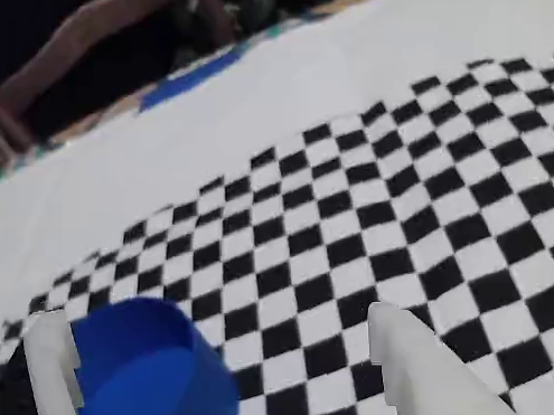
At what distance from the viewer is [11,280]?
44.6 centimetres

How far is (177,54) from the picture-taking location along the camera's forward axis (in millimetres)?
1036

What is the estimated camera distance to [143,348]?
313 millimetres

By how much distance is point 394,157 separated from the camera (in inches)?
14.08

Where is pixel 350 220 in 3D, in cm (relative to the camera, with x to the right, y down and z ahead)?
(3.9, 0.7, 32.7)

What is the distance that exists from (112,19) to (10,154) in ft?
2.033

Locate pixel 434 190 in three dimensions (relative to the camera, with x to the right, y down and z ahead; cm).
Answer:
(8.2, -0.9, 31.5)

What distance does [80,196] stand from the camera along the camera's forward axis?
1.647ft

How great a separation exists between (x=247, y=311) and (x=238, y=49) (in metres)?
0.348

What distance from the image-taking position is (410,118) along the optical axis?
0.375 meters

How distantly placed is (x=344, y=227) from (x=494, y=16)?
0.232m

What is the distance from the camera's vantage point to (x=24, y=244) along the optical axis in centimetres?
48.4

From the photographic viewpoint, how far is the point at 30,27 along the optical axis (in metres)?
0.991

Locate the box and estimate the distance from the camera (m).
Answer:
[156,394], 0.291 m

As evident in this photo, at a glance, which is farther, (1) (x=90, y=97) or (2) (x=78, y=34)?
(1) (x=90, y=97)

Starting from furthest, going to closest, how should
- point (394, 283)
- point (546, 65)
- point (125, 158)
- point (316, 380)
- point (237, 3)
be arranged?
point (237, 3) > point (125, 158) > point (546, 65) > point (394, 283) > point (316, 380)

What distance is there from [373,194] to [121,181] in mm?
233

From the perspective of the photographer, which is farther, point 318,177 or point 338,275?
point 318,177
